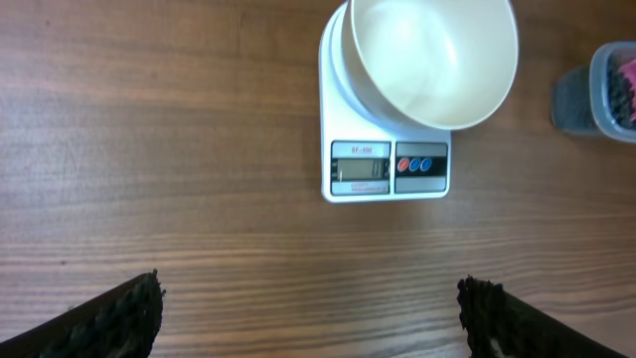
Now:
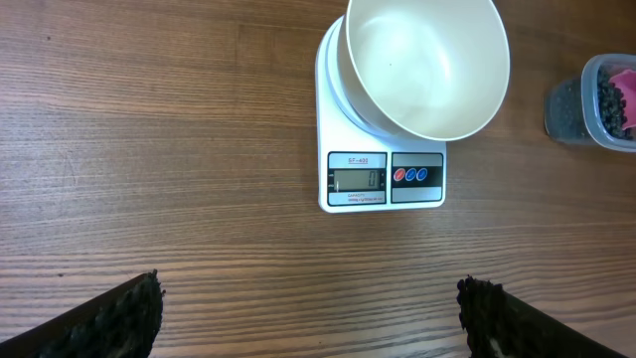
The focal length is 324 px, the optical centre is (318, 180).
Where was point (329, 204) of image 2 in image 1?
[332, 194]
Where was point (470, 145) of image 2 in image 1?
[474, 135]
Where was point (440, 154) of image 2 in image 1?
[445, 144]
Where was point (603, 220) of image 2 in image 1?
[608, 212]
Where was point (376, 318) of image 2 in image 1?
[378, 308]
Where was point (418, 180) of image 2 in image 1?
[422, 170]
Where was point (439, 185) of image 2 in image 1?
[443, 175]
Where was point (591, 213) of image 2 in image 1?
[596, 205]
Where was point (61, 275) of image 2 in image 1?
[63, 263]
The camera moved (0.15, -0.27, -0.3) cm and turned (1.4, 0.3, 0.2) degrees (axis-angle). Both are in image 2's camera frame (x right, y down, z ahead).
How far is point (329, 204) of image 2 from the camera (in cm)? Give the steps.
Match in image 1: (332, 194)
Lens distortion: small
Corrected for the turn = (332, 194) rotated by (-1.4, -0.3, -0.2) degrees = (330, 202)
Shift in y = 202 − 204 = -2 px, too small to triangulate
Estimated depth ≈ 32.5 cm
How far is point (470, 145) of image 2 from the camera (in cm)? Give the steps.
Match in image 1: (474, 135)
Lens distortion: small
Corrected for the turn = (474, 135) rotated by (-1.4, -0.3, -0.2) degrees = (471, 143)
Shift in y = 143 − 145 = -2 px, too small to triangulate
Estimated depth ≈ 40.9 cm
